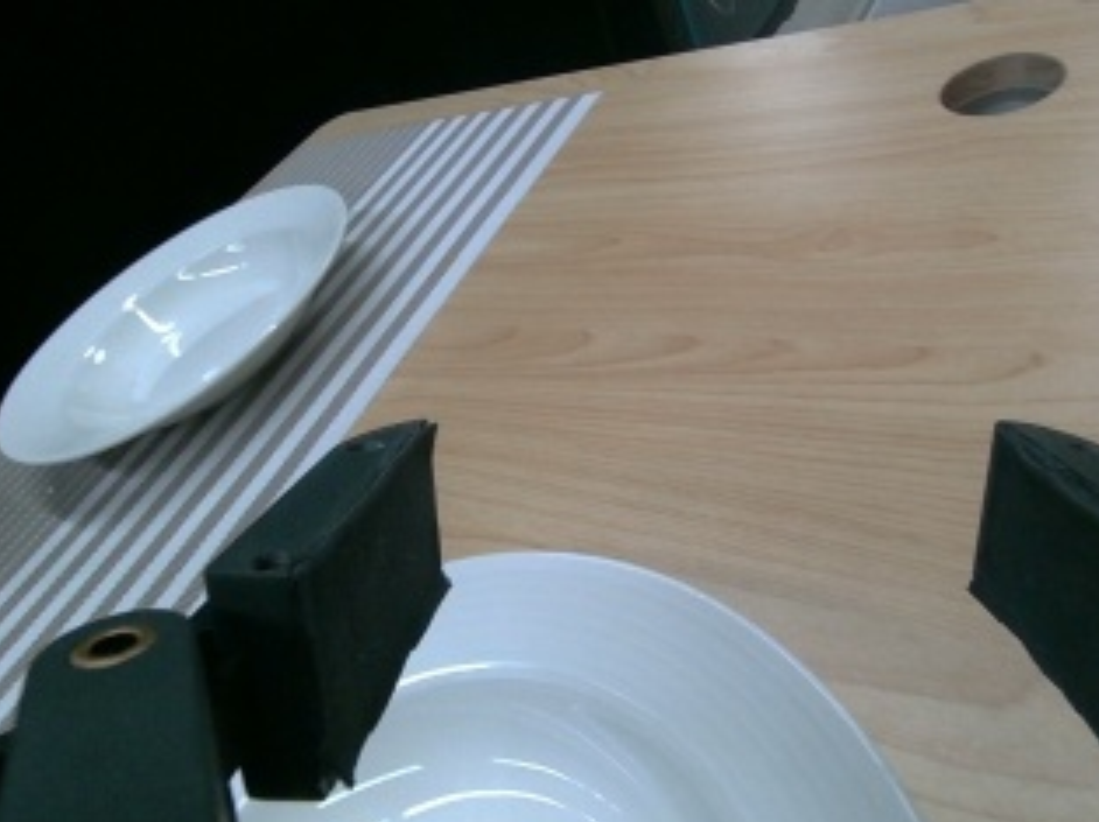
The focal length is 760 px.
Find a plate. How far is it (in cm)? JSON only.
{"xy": [148, 355], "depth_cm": 44.1}
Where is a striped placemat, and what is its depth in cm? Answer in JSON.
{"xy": [47, 547], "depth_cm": 36.1}
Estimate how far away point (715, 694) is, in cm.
14.8
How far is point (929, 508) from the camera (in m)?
0.208
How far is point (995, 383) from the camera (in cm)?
22.7
